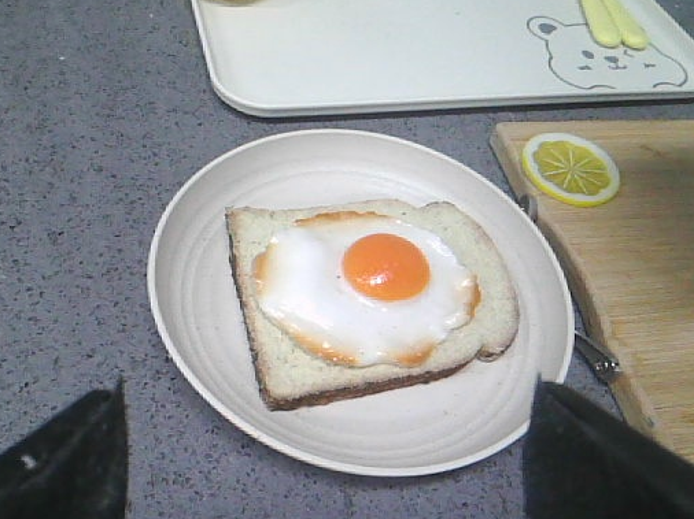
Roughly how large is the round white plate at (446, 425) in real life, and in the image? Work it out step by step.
Physical size ≈ 19.5 cm
Opposite edges: (156, 234), (566, 371)
Size in pixels = √((566 − 156)² + (371 − 234)²) = 432 px
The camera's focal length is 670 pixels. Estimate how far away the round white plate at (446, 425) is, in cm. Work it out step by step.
Distance from the camera = focal length × physical size / size in pixels = 670 × 19.5 / 432 = 30.2 cm
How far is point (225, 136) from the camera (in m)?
0.40
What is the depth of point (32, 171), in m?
0.36
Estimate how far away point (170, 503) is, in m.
0.26
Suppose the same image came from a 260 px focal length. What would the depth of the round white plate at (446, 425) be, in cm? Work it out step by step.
Distance from the camera = focal length × physical size / size in pixels = 260 × 19.5 / 432 = 11.7 cm
